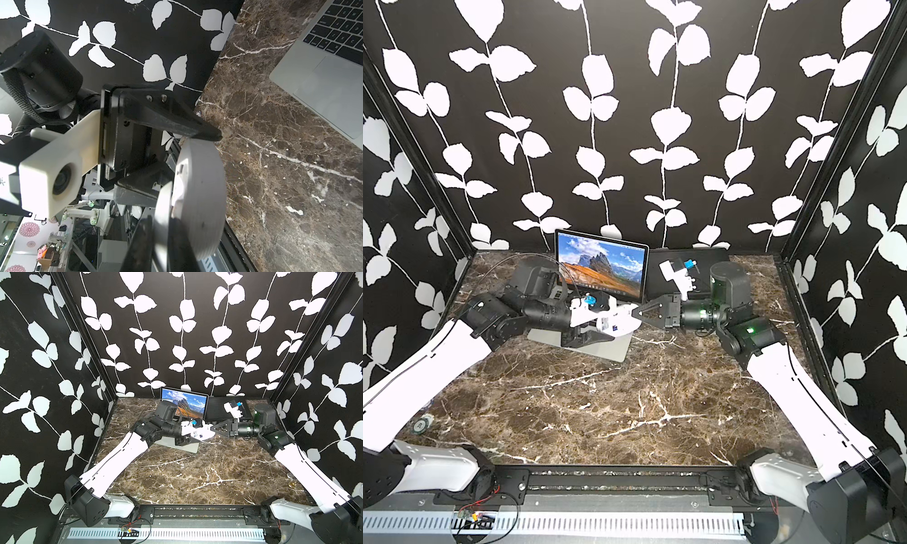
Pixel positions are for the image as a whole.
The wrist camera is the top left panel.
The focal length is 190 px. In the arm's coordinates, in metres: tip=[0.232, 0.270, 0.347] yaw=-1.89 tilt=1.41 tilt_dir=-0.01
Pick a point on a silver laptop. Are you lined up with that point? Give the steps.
Silver laptop: pixel (360, 64)
Spot straight below the gripper: (158, 225)
Gap right in the image: about 0.092 m
Gap up in the image: about 0.243 m
Image right, in the arm's axes = (cos(yaw), sin(yaw)) = (cos(-1.89), sin(-1.89)) = (-0.314, -0.949)
Image up, in the arm's axes = (-sin(yaw), cos(yaw)) = (0.949, -0.314)
Move = gap right * image right + gap up * image up = 0.092 * (-0.314, -0.949) + 0.243 * (0.949, -0.314) = (0.202, -0.164) m
Target = tip + move = (0.232, 0.270) + (0.202, -0.164) = (0.434, 0.106) m
Distance to move = sqrt(0.202^2 + (-0.164)^2) = 0.260 m
Lined up (within 0.02 m)? 0.260 >= 0.02, so no
